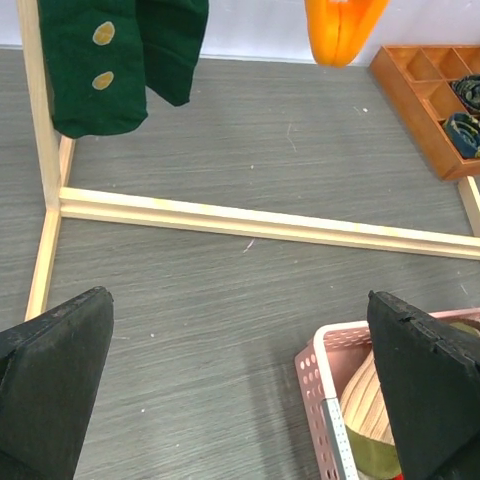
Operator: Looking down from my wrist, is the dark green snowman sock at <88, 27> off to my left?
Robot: Yes.
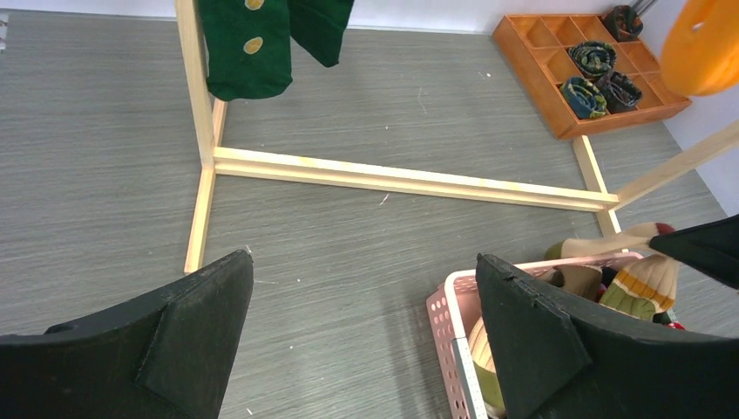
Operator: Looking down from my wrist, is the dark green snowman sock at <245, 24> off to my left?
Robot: Yes.
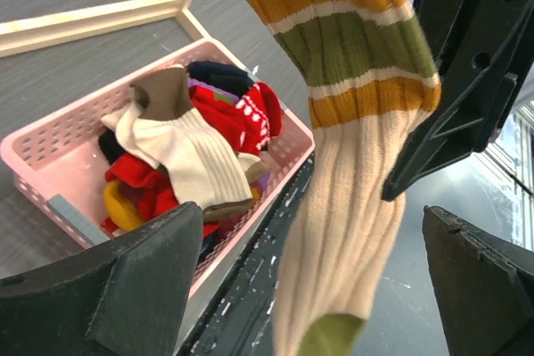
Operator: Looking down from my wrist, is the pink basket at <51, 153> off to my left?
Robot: Yes.
